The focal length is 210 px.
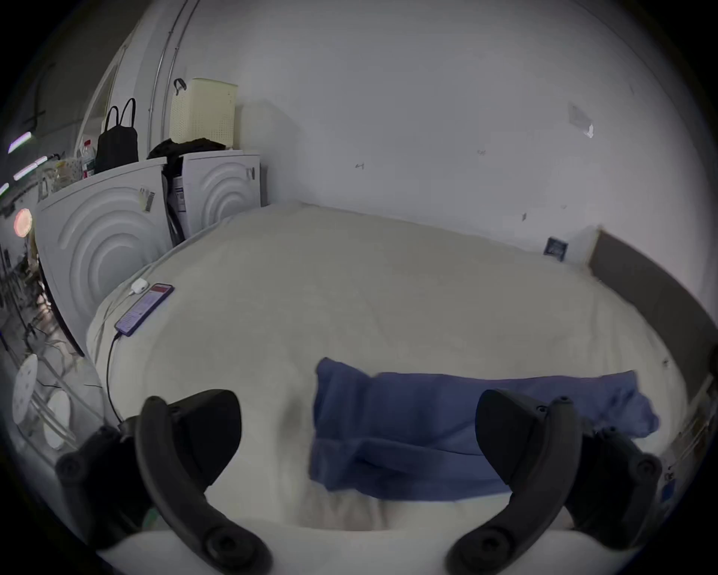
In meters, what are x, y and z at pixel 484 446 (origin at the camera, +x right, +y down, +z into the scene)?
(0.054, 0.068, 0.064)

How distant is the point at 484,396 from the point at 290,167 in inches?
55.63

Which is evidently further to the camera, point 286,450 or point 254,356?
point 254,356

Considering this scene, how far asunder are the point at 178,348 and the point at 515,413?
397 millimetres

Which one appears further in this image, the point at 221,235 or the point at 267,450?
the point at 221,235

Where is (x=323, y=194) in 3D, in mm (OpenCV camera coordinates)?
(-215, -562, 1182)

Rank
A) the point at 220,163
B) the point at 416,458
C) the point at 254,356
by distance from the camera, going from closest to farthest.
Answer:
the point at 416,458 < the point at 254,356 < the point at 220,163

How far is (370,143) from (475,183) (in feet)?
1.972

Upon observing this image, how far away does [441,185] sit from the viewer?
0.994m

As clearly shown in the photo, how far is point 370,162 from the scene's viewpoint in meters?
1.028

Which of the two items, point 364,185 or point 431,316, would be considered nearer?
point 431,316

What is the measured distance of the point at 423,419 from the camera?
0.195 meters

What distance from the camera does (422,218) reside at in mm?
1104

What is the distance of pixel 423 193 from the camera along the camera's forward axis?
1040 millimetres

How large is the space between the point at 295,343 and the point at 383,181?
104.4 cm

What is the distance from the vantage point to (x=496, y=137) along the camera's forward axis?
77.2 centimetres

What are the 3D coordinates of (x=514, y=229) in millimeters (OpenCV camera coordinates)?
(891, -339, 976)

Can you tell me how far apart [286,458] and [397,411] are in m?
0.129

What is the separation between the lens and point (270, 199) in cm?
127.6

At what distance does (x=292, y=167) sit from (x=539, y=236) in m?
1.562

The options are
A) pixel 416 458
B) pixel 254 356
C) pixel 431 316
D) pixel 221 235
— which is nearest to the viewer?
pixel 416 458

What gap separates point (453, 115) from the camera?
78.3 centimetres

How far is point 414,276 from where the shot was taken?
0.491m
